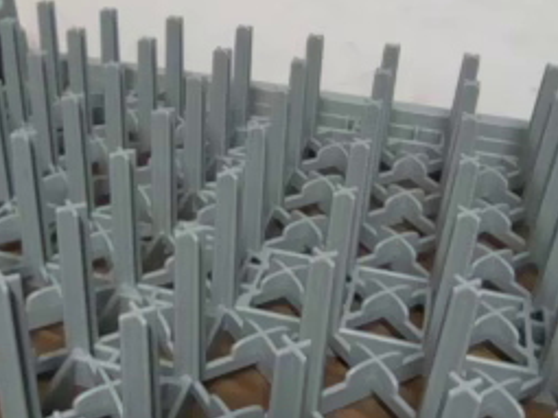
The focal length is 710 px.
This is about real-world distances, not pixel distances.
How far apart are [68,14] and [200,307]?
1.456ft

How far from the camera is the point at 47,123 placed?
0.488 m

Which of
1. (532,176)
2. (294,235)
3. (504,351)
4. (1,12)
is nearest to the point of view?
(504,351)

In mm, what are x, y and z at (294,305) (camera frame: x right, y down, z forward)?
(7, 49, 365)

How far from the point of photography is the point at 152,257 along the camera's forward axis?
387 millimetres

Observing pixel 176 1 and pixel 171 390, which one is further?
pixel 176 1

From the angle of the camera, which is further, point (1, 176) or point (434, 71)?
point (434, 71)

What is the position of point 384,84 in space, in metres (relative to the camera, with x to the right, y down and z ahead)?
(0.076, -0.092, 0.529)

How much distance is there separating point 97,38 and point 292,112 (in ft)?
0.807

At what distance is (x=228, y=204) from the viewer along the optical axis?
13.60 inches

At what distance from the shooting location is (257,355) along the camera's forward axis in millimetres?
324

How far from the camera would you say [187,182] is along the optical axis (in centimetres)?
46.1

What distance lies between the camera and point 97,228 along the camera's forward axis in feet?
1.317

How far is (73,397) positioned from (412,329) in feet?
0.540

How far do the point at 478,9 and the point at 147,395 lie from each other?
16.95 inches

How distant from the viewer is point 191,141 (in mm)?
489

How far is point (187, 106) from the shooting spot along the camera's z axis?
0.524 metres

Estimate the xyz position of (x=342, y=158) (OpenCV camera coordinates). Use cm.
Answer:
(4.3, -3.5, 50.6)

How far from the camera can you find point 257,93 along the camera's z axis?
57.5cm

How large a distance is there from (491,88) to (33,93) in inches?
14.25

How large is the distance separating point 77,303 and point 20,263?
0.084 meters

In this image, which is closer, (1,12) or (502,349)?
(502,349)

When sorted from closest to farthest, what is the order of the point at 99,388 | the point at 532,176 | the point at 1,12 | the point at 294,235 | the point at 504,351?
the point at 99,388 → the point at 504,351 → the point at 294,235 → the point at 532,176 → the point at 1,12
